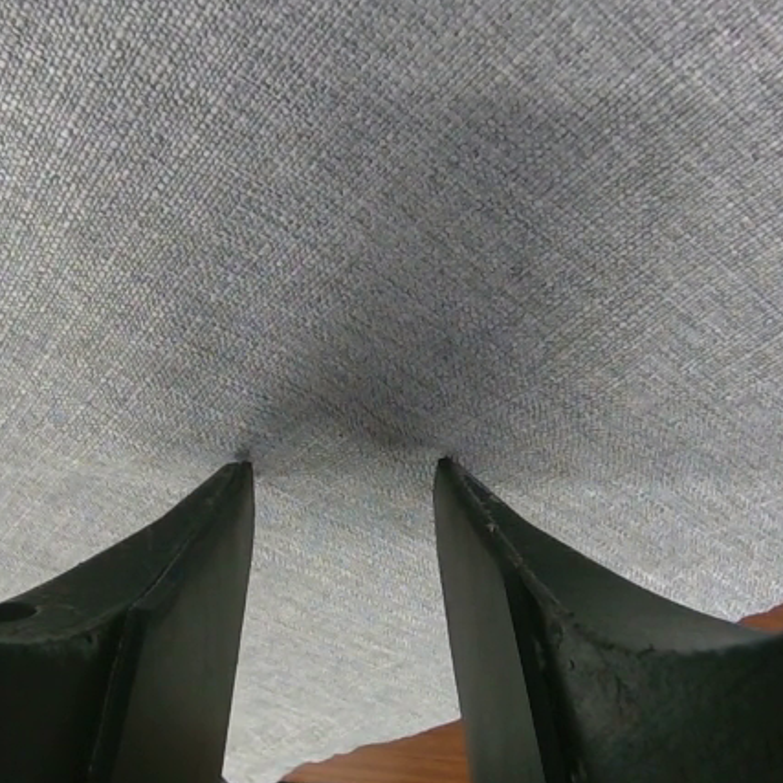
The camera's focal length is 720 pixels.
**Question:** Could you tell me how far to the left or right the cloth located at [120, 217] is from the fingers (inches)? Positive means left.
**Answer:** 1.3

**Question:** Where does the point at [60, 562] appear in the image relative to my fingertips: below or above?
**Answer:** below

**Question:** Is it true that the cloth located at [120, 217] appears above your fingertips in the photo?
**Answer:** yes

